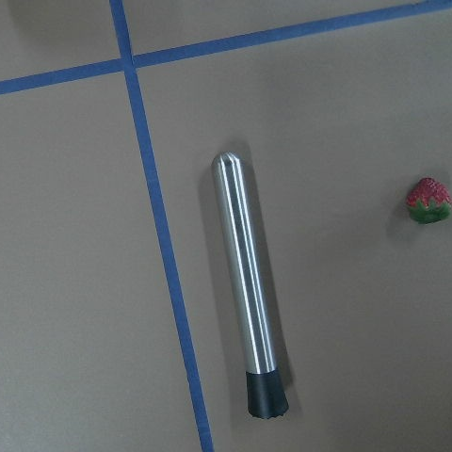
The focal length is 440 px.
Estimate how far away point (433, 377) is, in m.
0.371
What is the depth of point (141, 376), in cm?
35.9
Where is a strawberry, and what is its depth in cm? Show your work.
Pixel: (427, 201)
Opposite edges: (421, 179), (435, 221)
Size in the image = sqrt((435 - 421)^2 + (221 - 179)^2) = 44 px
Actual size ≈ 3.6 cm
Distance = focal length * actual size / size in the image = 440 * 3.6 / 44 = 36.0 cm
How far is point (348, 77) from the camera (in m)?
0.350
